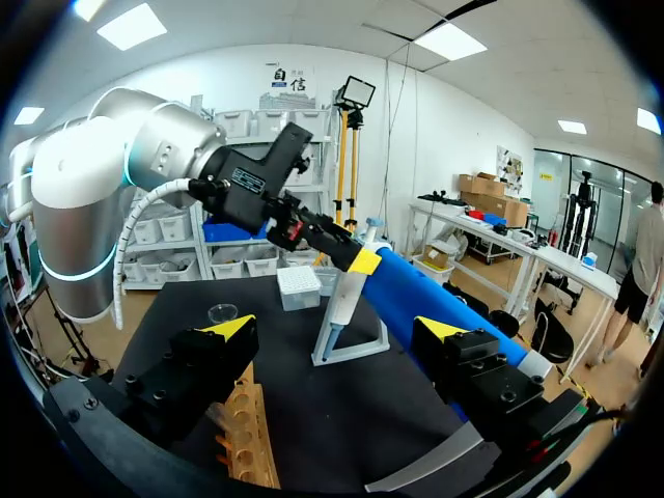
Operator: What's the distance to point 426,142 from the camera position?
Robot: 2.53 m
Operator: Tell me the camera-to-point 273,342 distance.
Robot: 0.44 m
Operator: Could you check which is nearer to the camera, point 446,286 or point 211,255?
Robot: point 446,286
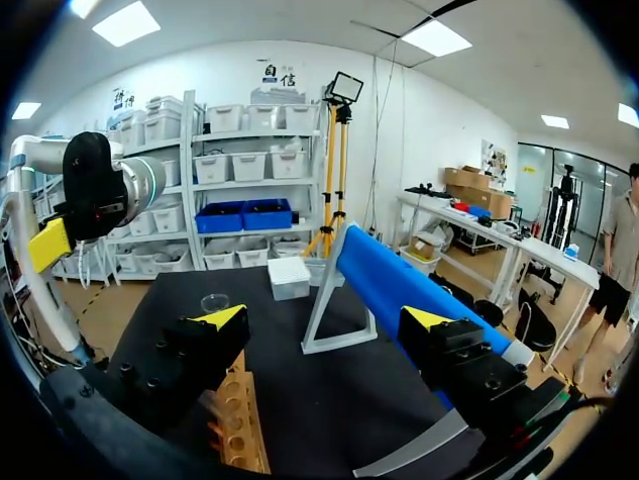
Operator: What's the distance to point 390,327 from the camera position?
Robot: 0.19 m
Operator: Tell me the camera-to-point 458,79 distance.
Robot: 1.93 m
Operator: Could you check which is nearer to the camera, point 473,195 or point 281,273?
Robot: point 281,273
